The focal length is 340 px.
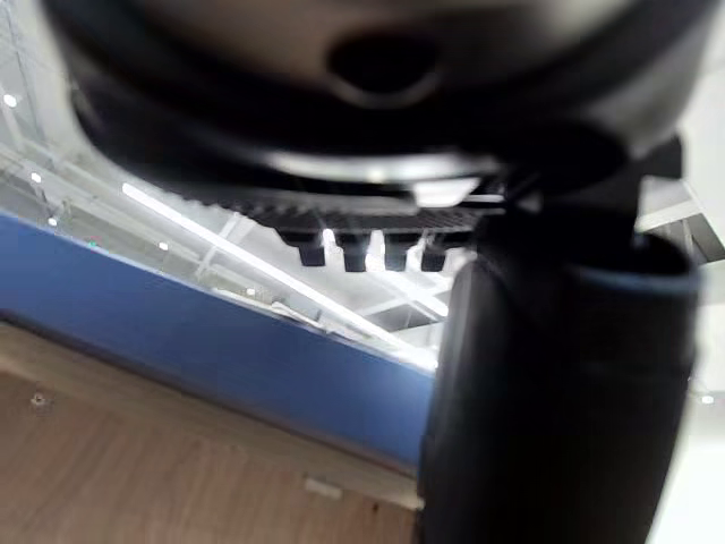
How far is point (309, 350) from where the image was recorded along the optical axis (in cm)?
14.3

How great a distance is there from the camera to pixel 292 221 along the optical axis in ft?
0.227

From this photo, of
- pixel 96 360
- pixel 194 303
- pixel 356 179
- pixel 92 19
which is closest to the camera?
pixel 92 19

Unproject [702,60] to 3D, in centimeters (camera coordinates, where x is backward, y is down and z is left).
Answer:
(-4.4, -3.2, -4.4)

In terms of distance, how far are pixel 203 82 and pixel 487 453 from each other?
2.49 inches

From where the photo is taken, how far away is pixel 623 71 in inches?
1.63

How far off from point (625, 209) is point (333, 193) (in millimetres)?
47

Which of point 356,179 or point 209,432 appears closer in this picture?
point 356,179

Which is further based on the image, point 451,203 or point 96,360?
point 96,360

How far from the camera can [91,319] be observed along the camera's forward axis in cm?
11.9

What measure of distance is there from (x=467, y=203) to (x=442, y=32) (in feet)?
0.087

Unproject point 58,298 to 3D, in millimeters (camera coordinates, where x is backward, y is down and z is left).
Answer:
(-123, 2, 117)

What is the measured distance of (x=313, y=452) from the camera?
0.448 feet

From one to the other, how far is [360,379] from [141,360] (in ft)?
0.261

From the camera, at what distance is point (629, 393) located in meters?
0.046

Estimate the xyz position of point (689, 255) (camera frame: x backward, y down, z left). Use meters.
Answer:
(-0.053, -0.006, -0.050)

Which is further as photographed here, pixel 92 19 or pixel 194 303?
pixel 194 303

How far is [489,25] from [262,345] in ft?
0.419

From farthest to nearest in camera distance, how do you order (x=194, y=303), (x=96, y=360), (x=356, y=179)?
(x=194, y=303), (x=96, y=360), (x=356, y=179)

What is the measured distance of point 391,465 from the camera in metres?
0.135

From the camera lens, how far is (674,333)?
4.1 centimetres

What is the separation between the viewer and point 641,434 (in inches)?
1.81
